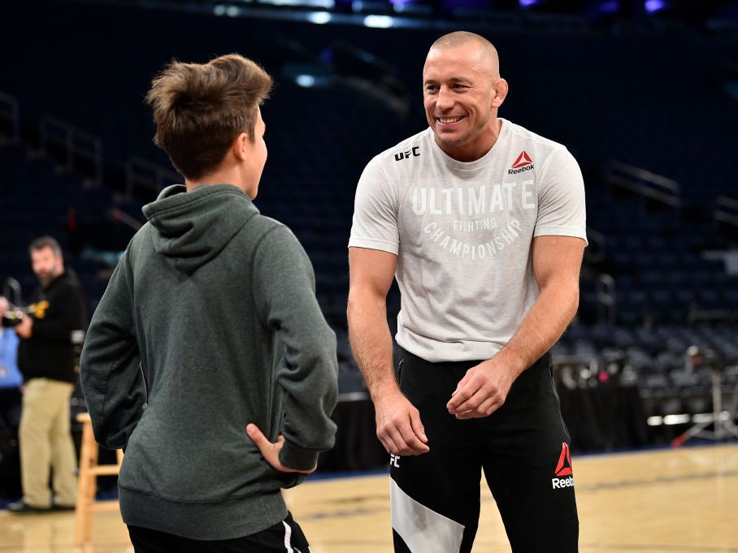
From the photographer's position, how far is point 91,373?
184 centimetres

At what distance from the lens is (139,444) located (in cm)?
171

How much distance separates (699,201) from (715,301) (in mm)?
3673

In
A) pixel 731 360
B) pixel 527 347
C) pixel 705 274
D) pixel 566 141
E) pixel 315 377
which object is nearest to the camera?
pixel 315 377

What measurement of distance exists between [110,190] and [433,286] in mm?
11416

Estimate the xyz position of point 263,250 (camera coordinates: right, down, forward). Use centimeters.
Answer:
(-18, -5, 167)

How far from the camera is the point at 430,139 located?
7.74 feet

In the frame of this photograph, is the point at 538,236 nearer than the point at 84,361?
No

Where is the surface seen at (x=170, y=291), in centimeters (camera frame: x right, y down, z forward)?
(-36, 3, 171)

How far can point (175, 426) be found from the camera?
1674 millimetres

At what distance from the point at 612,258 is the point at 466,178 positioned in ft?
41.7

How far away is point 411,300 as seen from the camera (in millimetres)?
2322

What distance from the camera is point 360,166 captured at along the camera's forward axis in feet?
51.0

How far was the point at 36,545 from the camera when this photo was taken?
5338mm

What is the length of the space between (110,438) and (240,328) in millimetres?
397

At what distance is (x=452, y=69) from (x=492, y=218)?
35 centimetres

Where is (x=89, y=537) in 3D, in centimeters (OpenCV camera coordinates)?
(-158, 147, 541)

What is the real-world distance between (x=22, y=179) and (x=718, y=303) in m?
9.85

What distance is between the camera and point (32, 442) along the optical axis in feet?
20.6

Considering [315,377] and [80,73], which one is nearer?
[315,377]

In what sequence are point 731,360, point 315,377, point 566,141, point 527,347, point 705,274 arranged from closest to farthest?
point 315,377
point 527,347
point 731,360
point 705,274
point 566,141

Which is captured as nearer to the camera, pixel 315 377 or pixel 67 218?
pixel 315 377

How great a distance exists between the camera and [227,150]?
175cm
